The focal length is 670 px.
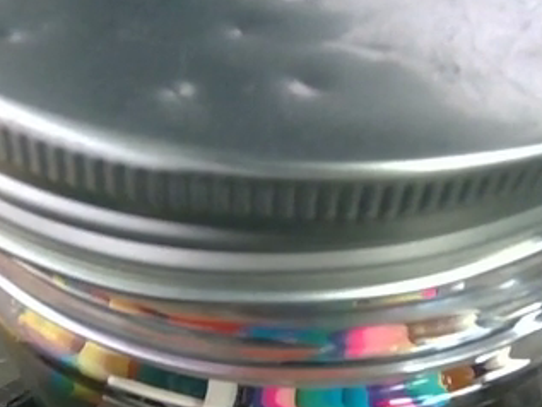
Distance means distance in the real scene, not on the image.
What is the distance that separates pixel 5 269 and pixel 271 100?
0.088 feet

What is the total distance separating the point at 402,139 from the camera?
0.040 metres

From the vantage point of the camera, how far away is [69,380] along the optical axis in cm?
6.2

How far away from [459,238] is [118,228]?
0.073ft

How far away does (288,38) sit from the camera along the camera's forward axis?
46 mm

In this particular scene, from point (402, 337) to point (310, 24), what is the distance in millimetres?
24

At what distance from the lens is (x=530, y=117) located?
0.042 metres

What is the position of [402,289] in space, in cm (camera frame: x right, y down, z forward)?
(0.9, 0.6, 4.6)

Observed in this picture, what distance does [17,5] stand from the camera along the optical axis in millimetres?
47

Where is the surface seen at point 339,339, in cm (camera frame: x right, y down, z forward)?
(0.5, 1.0, 4.9)

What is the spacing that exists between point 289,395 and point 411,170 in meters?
0.025

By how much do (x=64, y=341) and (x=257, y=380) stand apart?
17 millimetres

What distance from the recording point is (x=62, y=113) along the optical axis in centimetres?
4.0

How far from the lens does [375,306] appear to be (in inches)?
1.84

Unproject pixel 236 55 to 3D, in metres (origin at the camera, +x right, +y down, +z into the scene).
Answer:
(-0.002, -0.009, 0.044)

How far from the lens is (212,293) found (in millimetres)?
45

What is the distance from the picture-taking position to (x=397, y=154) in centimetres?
3.9
